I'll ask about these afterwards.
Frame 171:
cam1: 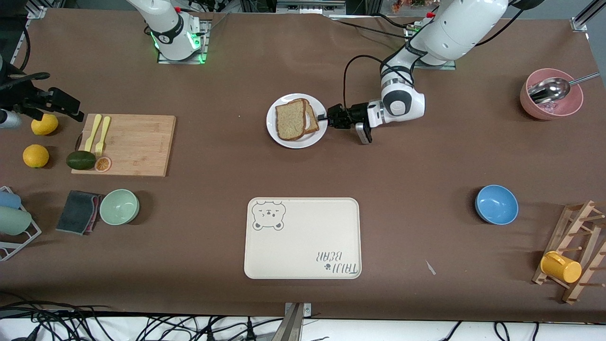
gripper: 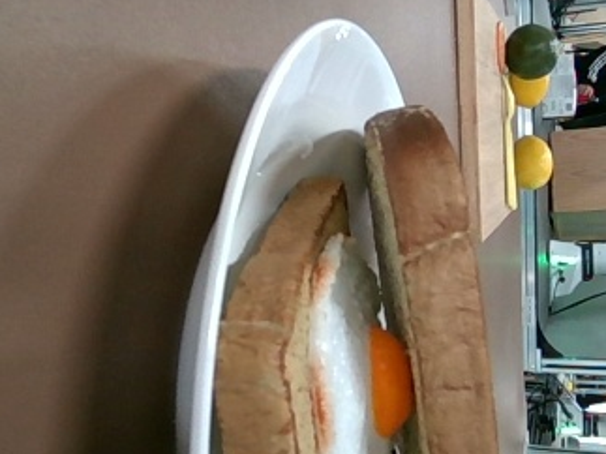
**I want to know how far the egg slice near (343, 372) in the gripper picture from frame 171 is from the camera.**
It's 19.5 cm away.

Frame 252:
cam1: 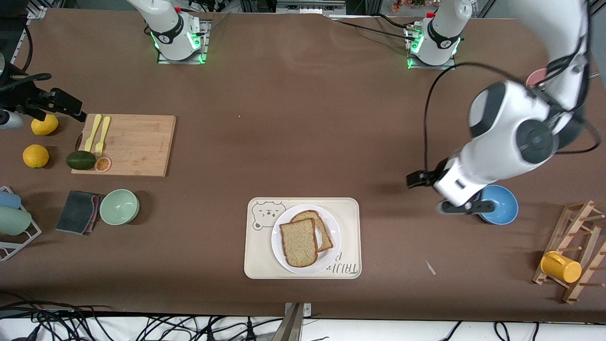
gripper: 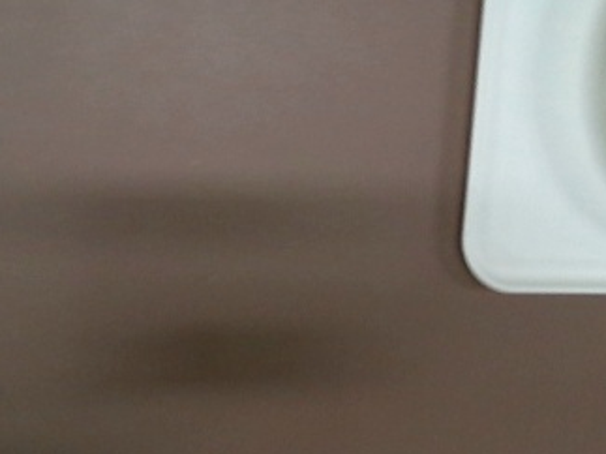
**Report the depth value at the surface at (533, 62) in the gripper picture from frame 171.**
Approximately 88.2 cm.

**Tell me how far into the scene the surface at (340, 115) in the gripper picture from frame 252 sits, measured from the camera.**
The depth is 41.8 cm.

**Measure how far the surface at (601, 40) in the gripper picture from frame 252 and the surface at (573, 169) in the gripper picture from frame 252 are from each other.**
7.7 cm or so.

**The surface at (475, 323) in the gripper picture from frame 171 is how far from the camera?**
Looks like 19.2 cm.

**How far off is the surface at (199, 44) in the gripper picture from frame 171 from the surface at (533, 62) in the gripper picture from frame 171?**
Best guess: 76.0 cm.

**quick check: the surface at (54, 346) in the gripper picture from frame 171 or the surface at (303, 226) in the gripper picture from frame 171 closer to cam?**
the surface at (54, 346) in the gripper picture from frame 171

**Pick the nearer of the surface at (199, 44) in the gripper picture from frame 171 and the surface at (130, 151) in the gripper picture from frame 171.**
That's the surface at (130, 151) in the gripper picture from frame 171.

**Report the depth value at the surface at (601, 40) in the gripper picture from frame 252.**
Depth: 43.2 cm.

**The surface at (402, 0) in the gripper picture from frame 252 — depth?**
I'd say 41.2 cm.

